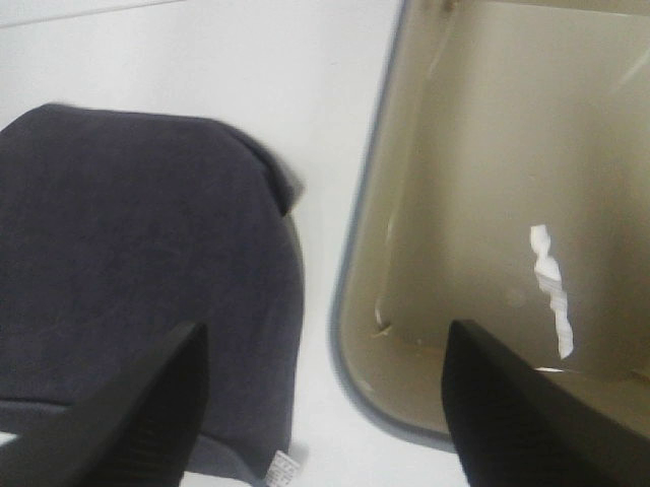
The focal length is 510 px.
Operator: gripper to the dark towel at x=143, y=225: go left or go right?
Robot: left
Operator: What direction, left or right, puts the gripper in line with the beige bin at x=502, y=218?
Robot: right
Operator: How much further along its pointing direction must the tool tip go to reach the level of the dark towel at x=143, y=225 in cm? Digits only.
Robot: 34.7
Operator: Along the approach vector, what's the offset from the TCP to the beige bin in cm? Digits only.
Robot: 29.8
